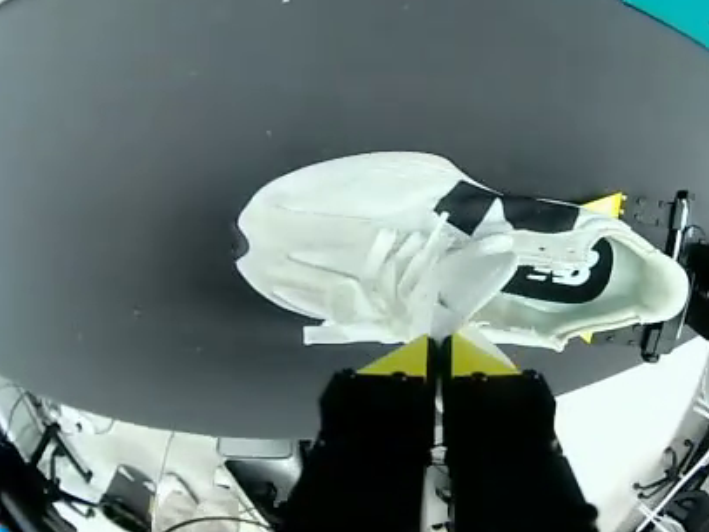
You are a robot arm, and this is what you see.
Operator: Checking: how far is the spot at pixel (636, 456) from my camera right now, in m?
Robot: about 1.735 m
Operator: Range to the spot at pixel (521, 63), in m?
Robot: about 0.224 m
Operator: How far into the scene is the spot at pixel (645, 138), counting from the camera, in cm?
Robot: about 25.2 cm
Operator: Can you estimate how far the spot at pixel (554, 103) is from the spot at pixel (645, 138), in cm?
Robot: about 12.0 cm
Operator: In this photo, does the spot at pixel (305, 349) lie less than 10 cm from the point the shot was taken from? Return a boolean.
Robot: false
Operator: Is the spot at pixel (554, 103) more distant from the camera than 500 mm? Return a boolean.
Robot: false
